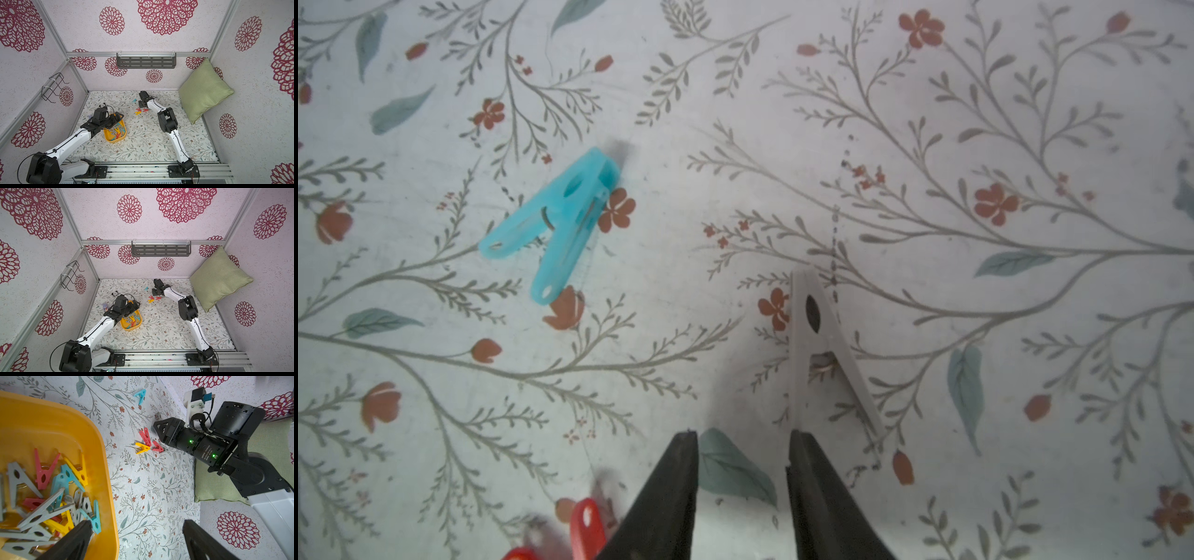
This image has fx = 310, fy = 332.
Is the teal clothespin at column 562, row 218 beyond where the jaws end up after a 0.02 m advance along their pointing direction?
yes
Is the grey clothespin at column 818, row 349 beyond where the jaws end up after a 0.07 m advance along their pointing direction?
no
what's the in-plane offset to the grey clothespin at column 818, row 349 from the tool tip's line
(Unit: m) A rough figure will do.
The offset is 0.03 m right and 0.02 m up.
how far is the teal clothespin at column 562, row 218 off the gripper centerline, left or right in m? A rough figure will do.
0.07 m left, approximately.
